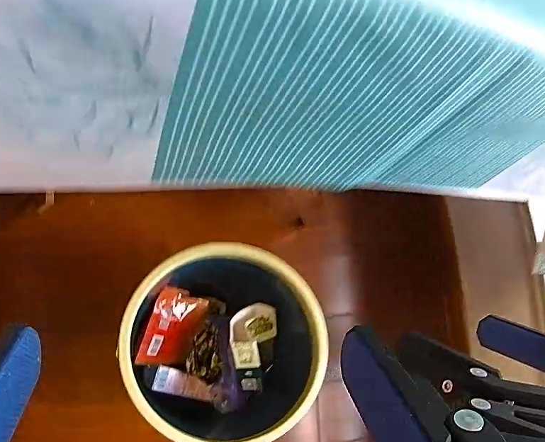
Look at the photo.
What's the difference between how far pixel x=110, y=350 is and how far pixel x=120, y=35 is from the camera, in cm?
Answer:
About 53.9 centimeters.
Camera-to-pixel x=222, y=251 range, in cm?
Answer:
The camera is 54.1 centimeters from pixel x=222, y=251.
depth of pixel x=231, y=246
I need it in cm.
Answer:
About 54.3 centimeters from the camera.
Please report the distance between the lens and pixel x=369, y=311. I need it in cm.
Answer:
Pixel x=369, y=311 sits about 82.8 centimeters away.
